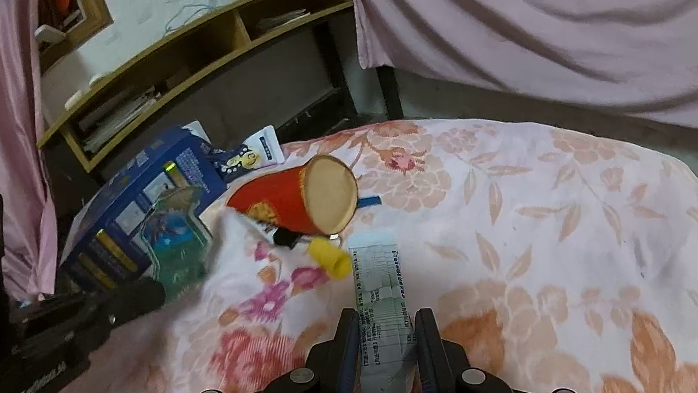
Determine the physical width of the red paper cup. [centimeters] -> approximately 4.1cm
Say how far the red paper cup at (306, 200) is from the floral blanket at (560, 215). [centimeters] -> approximately 16.0cm
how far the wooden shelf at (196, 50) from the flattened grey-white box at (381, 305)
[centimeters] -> approximately 102.9cm
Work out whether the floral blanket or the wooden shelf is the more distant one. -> the wooden shelf
